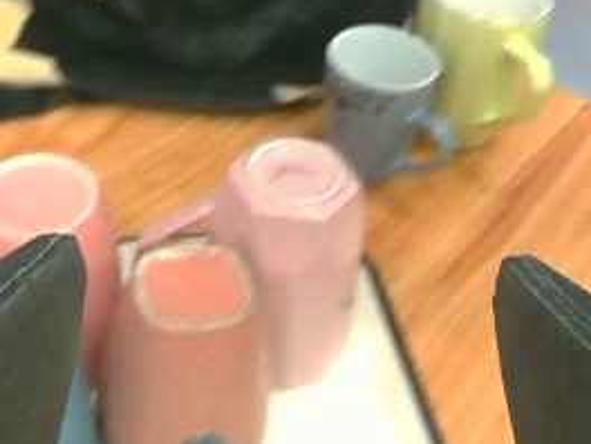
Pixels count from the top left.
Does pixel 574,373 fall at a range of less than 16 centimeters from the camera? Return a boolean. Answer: True
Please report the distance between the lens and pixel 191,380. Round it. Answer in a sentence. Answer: From the viewpoint of this photo, pixel 191,380 is 40 centimeters away.
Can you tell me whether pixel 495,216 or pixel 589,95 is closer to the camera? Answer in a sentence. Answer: In this photo, of pixel 495,216 and pixel 589,95, the one closer to the camera is pixel 495,216.
